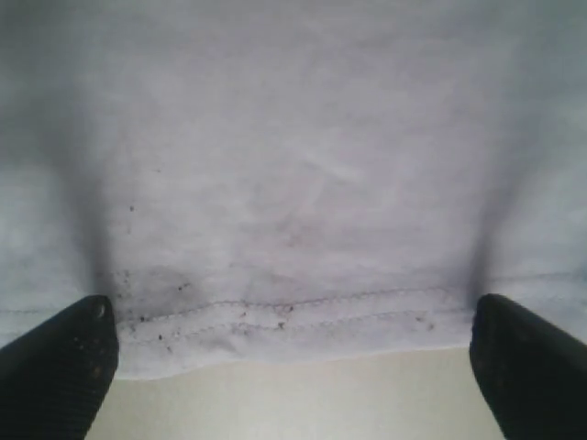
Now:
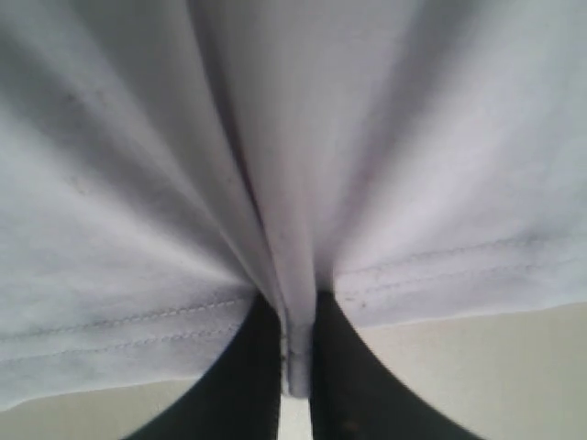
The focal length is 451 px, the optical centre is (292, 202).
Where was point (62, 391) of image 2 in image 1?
hidden
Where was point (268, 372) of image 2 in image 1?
on the gripper
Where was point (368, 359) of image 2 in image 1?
on the gripper
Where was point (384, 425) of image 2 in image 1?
on the gripper
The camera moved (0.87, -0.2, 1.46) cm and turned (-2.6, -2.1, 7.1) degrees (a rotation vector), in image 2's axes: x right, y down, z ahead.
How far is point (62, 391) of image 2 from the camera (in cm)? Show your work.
In image 1: hidden, so can't triangulate
Depth by eye ≈ 12.9 cm
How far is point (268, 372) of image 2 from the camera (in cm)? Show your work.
In image 1: it moves with the camera, so can't triangulate
Depth by eye ≈ 8.0 cm
